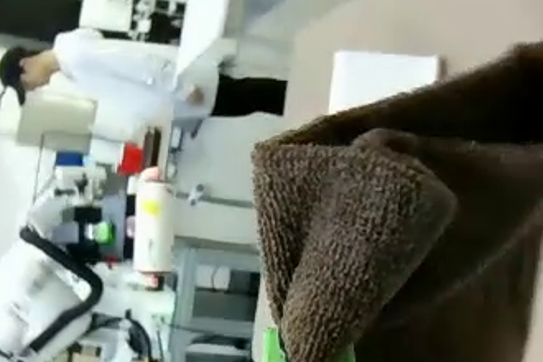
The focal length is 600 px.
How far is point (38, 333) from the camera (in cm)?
82.2
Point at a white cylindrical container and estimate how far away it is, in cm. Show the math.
Position in the image: (155, 198)
Opposite edges: (153, 181), (153, 272)
Apparent span = 272 - 181 = 91 px
Actual span: about 10.1 cm
Distance from the camera = focal length * actual span / apparent span = 600 * 10.1 / 91 = 66.6 cm
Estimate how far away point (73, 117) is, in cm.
581.7
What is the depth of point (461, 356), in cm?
15.4
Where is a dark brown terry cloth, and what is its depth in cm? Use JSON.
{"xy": [403, 204], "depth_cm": 11.3}
